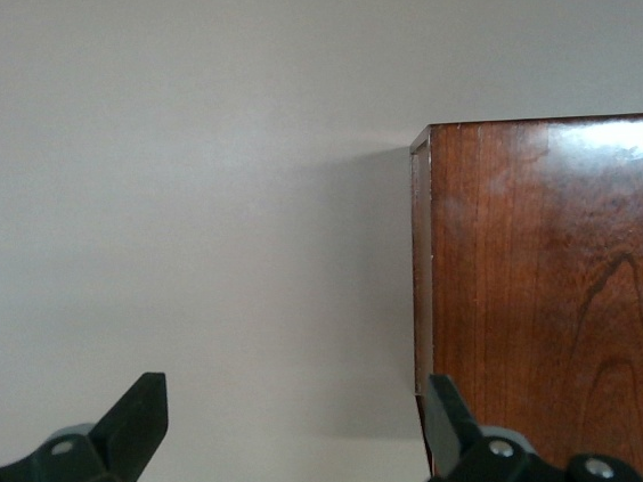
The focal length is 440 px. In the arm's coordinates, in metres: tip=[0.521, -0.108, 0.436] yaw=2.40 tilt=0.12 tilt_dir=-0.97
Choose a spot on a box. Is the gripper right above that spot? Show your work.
Box: at (554, 294)
Where the gripper would land: (355, 256)
Gap right in the picture: about 0.179 m
Gap up in the picture: about -0.009 m
Picture right, in the arm's axes = (cos(yaw), sin(yaw)) = (cos(2.40), sin(2.40)) = (-0.737, 0.675)
Picture up, in the arm's axes = (-sin(yaw), cos(yaw)) = (-0.675, -0.737)
Move = gap right * picture right + gap up * picture up = 0.179 * (-0.737, 0.675) + (-0.009) * (-0.675, -0.737) = (-0.126, 0.127) m
New position = tip + move = (0.521, -0.108) + (-0.126, 0.127) = (0.395, 0.019) m
Length of the move = sqrt((-0.126)^2 + 0.127^2) = 0.179 m
Lined up (within 0.02 m)? 0.179 >= 0.02, so no
